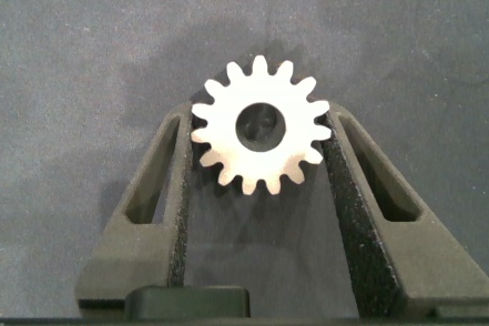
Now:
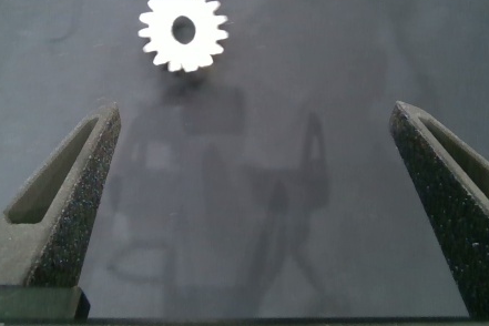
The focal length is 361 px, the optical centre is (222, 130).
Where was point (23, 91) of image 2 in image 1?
[376, 136]
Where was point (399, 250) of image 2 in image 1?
out of view
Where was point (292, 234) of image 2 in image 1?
out of view
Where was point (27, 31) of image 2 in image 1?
[428, 54]
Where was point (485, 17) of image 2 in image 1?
out of view
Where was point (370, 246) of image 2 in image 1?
out of view
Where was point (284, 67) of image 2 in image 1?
out of view
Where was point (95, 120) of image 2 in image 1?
on the gripper
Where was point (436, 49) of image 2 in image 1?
out of view
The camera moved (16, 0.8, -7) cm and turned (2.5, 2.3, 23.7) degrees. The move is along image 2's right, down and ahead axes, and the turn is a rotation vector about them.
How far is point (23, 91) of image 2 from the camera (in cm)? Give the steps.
In image 1: (376, 136)
Lens distortion: small
With the camera's turn undone = (376, 136) rotated by (-2.5, -2.3, -23.7) degrees = (352, 93)
Disparity in x = 352 - 23 = 329 px
Pixels from centre = 352 - 222 = 130 px
Depth = (focal length × move right - pixels from centre × move ahead) / disparity = (361 × 16 - 130 × (-7)) / 329 = (5776 - (-910)) / 329 = 6686 / 329 = 20.3 cm
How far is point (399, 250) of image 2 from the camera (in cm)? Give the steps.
In image 1: out of view, so can't triangulate
Depth ≈ 23.1 cm
